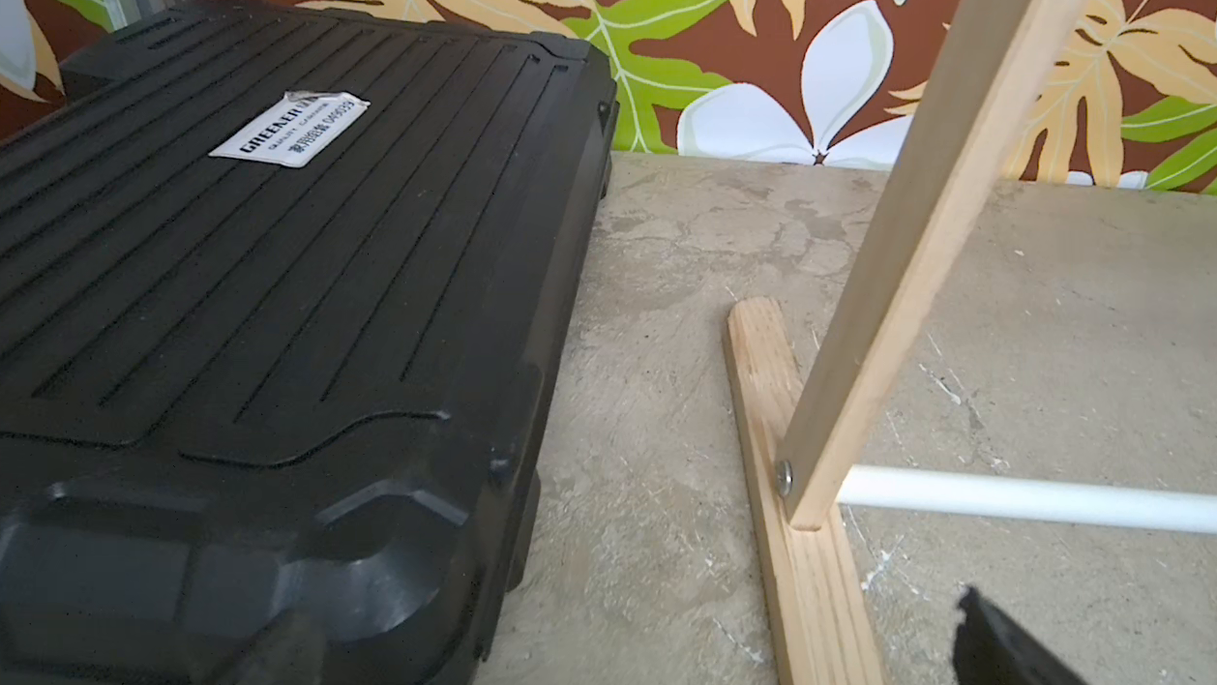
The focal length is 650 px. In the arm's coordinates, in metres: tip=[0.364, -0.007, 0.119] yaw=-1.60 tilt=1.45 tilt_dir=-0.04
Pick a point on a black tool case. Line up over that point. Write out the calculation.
Black tool case: at (144, 310)
Going straight down, the gripper lands: below the picture
Gap right in the picture ~ -0.144 m
Gap up in the picture ~ 0.103 m
Picture right, in the arm's axes = (cos(yaw), sin(yaw)) = (cos(-1.60), sin(-1.60)) = (-0.029, -1.000)
Picture up, in the arm's axes = (-sin(yaw), cos(yaw)) = (1.000, -0.029)
Move = gap right * picture right + gap up * picture up = -0.144 * (-0.029, -1.000) + 0.103 * (1.000, -0.029) = (0.107, 0.141) m
Goal = tip + move = (0.364, -0.007) + (0.107, 0.141) = (0.471, 0.134) m
Length of the move = sqrt(0.107**2 + 0.141**2) = 0.177 m
Lined up already (within 0.02 m)? 0.177 >= 0.02, so no
